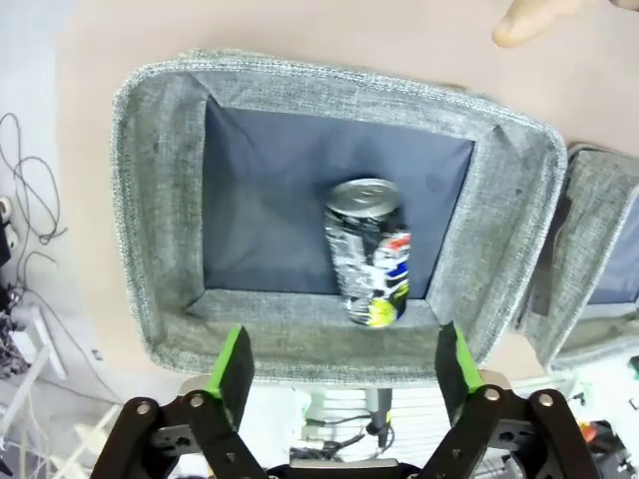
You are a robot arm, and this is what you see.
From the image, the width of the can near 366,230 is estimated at 61 mm.
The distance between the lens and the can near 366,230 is 253 mm.
